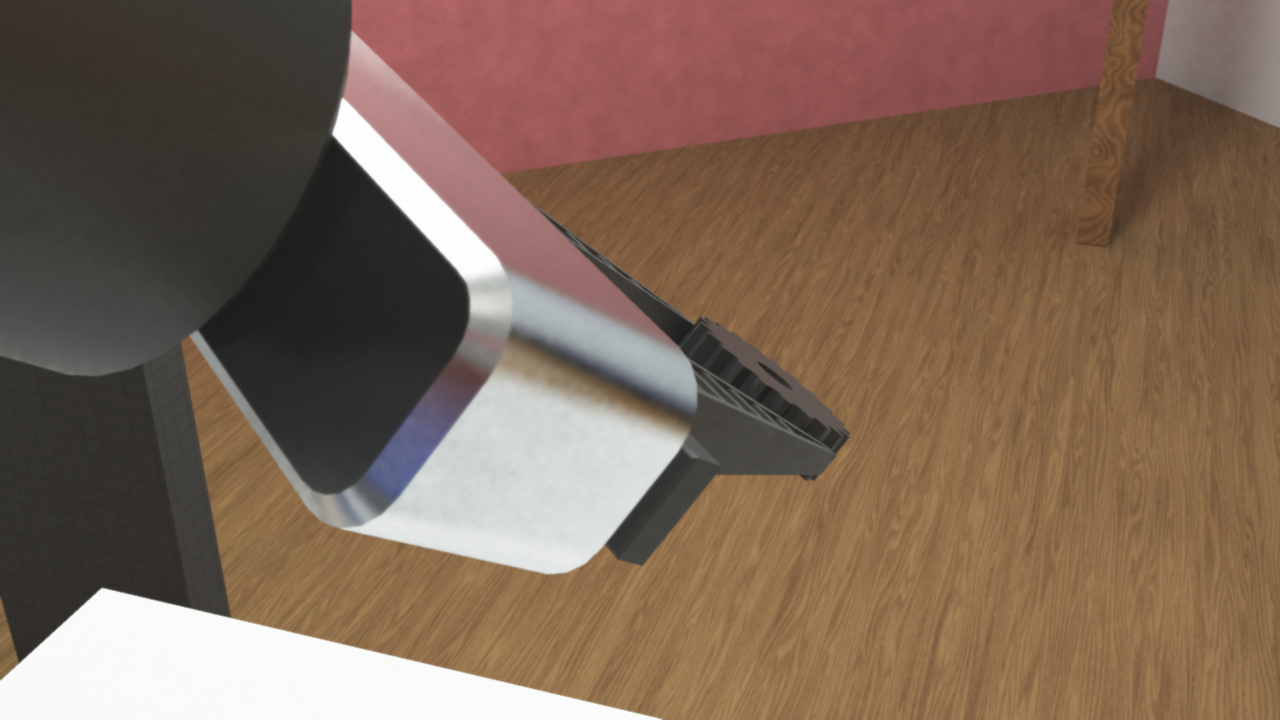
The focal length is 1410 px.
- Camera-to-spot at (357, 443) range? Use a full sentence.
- From the viewpoint of this photo, the spot at (357, 443) is 0.13 m away.
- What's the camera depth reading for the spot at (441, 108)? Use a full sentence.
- The spot at (441, 108) is at a depth of 3.21 m.
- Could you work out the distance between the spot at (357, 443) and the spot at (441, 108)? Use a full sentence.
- The Euclidean distance from the spot at (357, 443) to the spot at (441, 108) measures 3.16 m.
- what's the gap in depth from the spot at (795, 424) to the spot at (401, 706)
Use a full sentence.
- The additional distance from the camera to the spot at (401, 706), beyond the spot at (795, 424), is 0.20 m.
